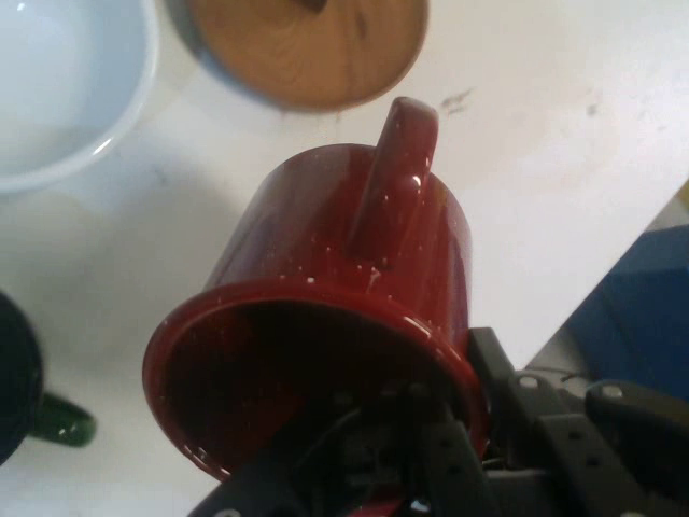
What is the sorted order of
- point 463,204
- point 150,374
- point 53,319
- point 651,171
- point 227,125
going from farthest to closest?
point 651,171 → point 463,204 → point 227,125 → point 53,319 → point 150,374

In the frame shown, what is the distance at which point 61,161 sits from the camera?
0.291 m

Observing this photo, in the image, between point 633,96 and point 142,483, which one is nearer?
point 142,483

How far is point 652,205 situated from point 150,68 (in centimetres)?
34.9

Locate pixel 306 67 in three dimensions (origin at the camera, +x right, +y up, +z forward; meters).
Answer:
(-0.022, 0.110, 0.375)

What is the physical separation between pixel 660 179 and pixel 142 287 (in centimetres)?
36.0

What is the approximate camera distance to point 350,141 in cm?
40.0

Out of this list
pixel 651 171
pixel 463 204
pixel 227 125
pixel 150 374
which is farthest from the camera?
pixel 651 171

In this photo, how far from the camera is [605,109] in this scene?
0.459m

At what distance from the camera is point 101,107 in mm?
327

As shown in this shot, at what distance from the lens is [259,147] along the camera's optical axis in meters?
0.377

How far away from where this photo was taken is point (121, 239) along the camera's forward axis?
0.348 metres

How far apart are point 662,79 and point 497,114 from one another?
14.3 centimetres

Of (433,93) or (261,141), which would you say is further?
(433,93)

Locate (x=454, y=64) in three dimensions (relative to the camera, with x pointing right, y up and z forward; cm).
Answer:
(7.1, 12.6, 42.4)

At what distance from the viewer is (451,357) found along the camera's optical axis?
0.146 meters

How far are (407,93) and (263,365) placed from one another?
0.818 ft

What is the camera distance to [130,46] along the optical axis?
12.56 inches

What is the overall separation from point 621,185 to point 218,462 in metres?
0.370

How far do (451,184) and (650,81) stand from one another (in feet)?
0.600

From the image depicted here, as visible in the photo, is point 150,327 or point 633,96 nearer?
point 150,327

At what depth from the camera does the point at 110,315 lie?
0.342m

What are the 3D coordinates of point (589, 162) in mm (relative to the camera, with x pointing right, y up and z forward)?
(167, 66, 450)
